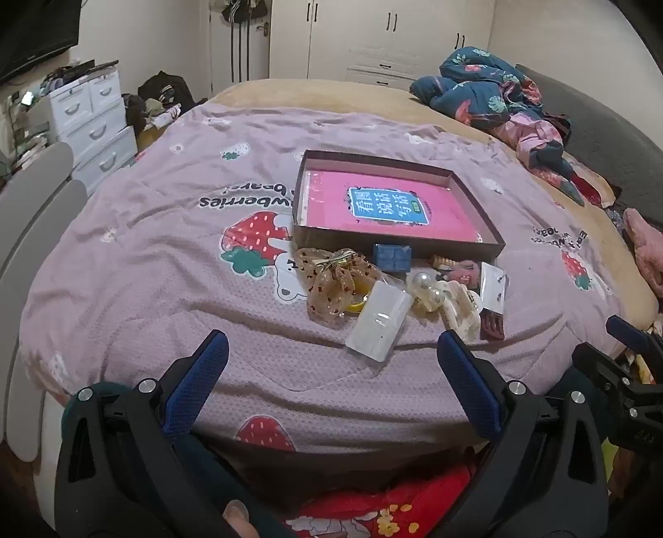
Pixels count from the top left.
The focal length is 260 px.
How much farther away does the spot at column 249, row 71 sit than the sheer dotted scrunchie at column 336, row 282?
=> 214.0 cm
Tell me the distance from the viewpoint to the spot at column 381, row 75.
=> 212.2 cm
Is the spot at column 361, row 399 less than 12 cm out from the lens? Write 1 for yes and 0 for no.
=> 0
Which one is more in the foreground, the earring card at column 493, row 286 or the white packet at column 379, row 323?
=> the white packet
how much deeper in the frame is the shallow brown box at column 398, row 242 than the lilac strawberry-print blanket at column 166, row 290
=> 5.4 cm
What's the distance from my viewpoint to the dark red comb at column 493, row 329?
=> 24.5 cm
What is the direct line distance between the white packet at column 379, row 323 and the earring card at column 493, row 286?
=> 16.8 cm
